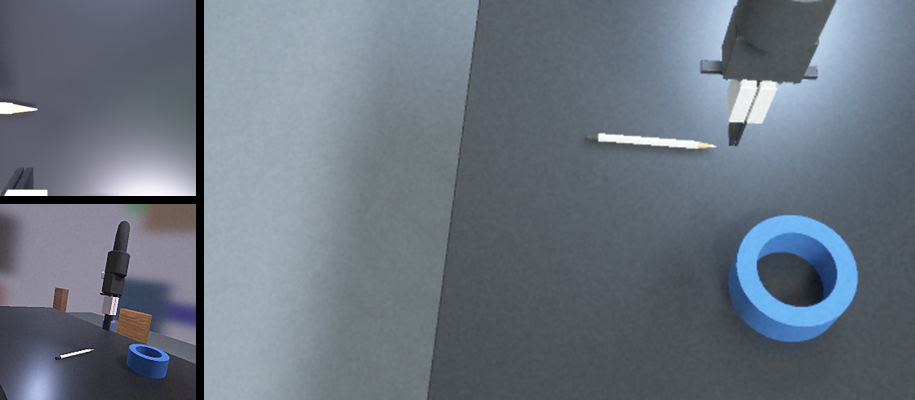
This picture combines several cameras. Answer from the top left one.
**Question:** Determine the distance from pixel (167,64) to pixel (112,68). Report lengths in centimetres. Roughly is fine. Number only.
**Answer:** 4

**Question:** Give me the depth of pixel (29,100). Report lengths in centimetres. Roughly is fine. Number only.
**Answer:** 24

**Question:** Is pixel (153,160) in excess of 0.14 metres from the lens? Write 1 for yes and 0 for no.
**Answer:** 1

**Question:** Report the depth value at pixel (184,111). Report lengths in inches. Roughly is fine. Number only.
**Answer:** 10

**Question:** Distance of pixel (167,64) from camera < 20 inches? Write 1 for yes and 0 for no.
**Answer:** 1

